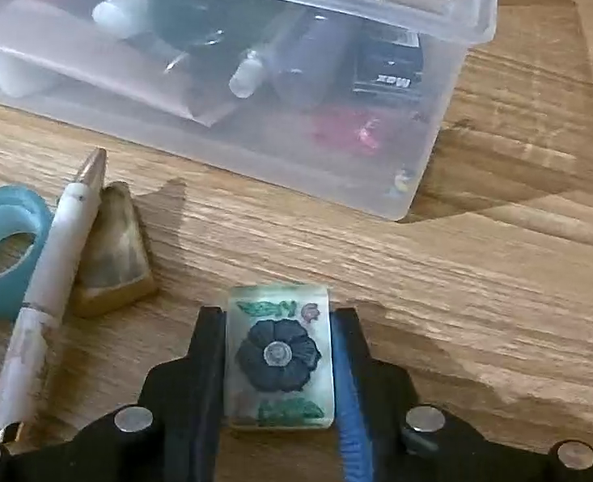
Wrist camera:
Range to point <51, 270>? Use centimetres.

Roughly 12.0 centimetres.

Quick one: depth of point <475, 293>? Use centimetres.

It's 14.1 centimetres away.

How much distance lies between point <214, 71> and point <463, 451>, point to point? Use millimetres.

Somewhere around 108 millimetres.

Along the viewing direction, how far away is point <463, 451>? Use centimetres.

Its depth is about 7.3 centimetres.

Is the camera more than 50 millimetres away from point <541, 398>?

yes

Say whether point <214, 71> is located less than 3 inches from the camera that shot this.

no

